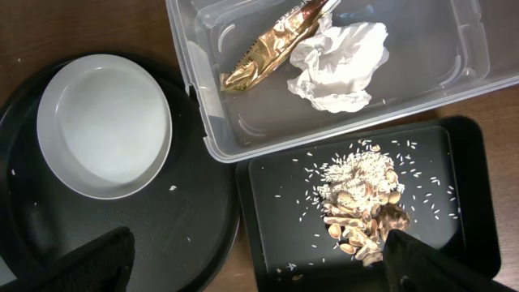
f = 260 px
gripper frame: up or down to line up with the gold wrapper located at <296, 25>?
up

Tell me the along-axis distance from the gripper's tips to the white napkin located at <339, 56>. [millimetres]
217mm

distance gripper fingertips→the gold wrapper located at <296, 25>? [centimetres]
27.3cm

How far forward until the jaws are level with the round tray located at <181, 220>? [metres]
0.207m

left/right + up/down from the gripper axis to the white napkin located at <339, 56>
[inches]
right by 3.3in and up by 1.7in

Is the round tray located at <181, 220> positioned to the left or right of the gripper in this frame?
left

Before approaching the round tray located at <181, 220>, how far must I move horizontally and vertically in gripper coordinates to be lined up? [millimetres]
left by 103mm and down by 167mm

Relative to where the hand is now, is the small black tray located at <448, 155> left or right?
right

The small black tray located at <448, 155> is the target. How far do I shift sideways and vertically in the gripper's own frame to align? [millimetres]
right by 231mm and down by 71mm

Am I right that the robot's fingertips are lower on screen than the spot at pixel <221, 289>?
no

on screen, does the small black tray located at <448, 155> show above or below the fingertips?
above

